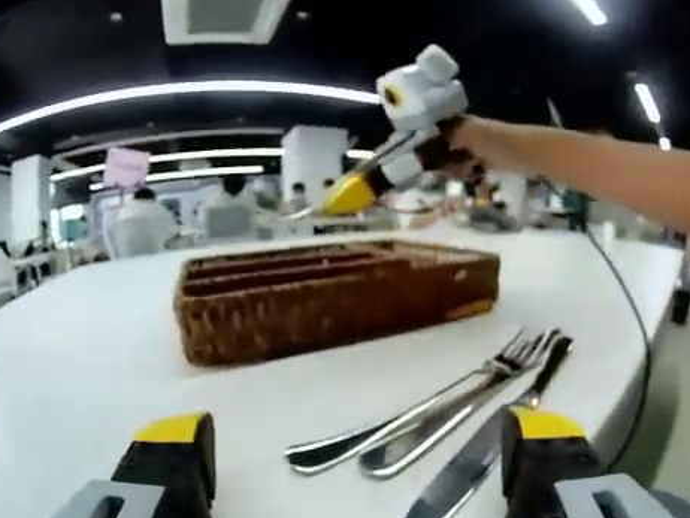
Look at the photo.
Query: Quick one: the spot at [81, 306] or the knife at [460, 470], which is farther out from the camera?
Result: the spot at [81, 306]
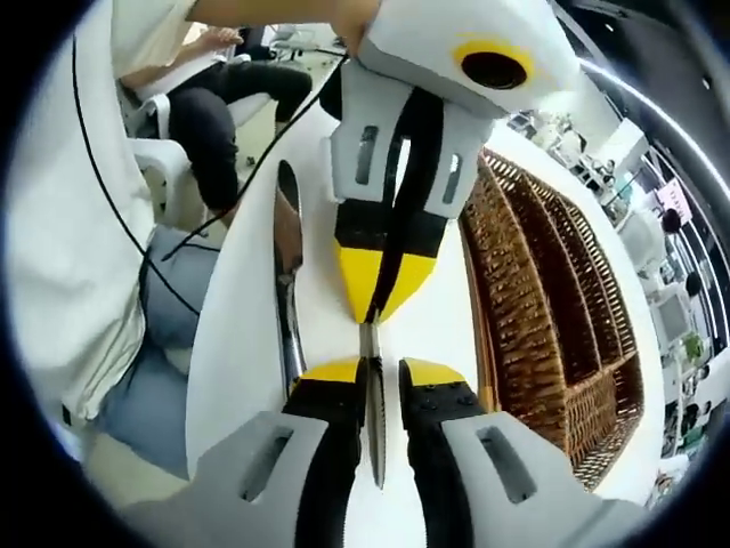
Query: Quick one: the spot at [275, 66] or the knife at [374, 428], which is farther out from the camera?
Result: the spot at [275, 66]
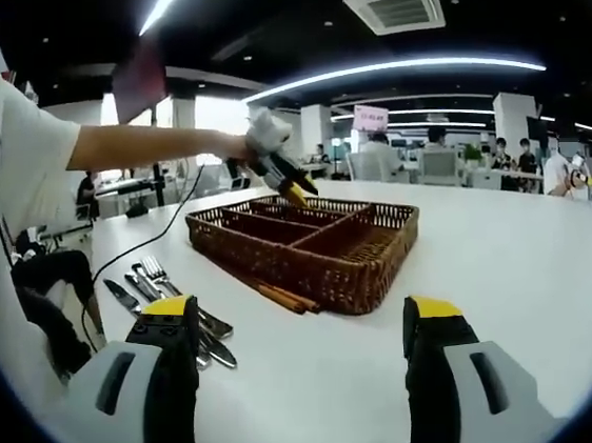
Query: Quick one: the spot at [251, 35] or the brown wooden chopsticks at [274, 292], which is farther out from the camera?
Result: the spot at [251, 35]
